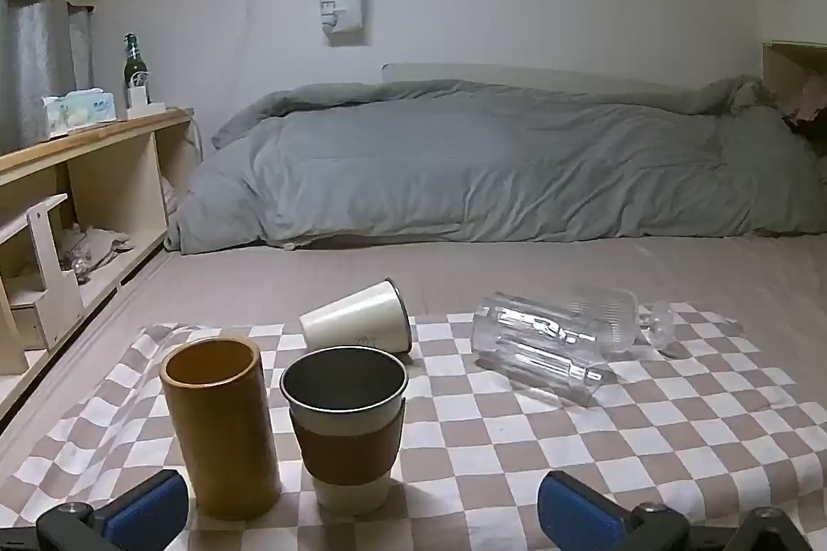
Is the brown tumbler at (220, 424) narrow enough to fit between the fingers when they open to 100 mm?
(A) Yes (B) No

A

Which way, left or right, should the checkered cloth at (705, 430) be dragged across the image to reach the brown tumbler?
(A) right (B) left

B

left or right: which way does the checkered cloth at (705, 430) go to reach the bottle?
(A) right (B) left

B

